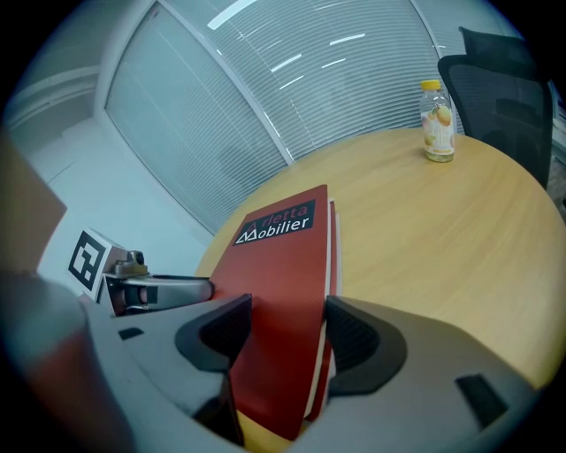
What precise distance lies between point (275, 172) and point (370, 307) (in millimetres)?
851

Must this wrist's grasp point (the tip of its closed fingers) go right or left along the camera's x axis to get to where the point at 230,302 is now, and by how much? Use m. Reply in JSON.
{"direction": "left", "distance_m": 0.030}

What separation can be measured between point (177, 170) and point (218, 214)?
1.613 feet

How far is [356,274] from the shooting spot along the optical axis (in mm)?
150

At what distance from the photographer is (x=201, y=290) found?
13.2 centimetres

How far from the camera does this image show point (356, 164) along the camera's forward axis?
0.338 m

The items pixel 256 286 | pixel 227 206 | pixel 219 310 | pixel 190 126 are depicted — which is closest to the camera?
pixel 219 310

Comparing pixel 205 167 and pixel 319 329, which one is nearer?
pixel 319 329

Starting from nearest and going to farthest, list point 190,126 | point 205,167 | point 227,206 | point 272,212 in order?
point 272,212 < point 190,126 < point 205,167 < point 227,206

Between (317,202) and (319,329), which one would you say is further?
(317,202)

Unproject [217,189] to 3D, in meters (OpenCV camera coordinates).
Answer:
(-0.507, -0.283, 0.917)

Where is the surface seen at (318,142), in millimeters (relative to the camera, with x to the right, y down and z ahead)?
(181, -469, 648)

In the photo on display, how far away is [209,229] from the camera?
1.226 meters

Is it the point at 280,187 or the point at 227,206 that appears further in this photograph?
the point at 227,206

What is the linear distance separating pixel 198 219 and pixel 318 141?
1198 millimetres

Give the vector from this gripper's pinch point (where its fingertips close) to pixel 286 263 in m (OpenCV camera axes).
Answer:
(0.007, -0.021, 0.011)

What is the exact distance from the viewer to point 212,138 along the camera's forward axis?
66.8cm

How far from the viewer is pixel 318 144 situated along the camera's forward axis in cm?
65.9

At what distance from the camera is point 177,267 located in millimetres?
957

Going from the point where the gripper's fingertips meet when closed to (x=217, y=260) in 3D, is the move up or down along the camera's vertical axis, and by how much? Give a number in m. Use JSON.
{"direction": "down", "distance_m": 0.047}

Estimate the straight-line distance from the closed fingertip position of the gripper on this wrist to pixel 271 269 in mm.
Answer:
25

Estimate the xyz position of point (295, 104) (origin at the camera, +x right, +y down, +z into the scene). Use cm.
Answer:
(5.1, -61.8, 53.1)

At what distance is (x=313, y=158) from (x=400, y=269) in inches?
22.94

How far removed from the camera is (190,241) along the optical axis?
110.6cm

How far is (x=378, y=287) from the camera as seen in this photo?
125 millimetres

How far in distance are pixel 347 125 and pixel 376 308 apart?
80.7cm

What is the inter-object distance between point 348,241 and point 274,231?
0.119m
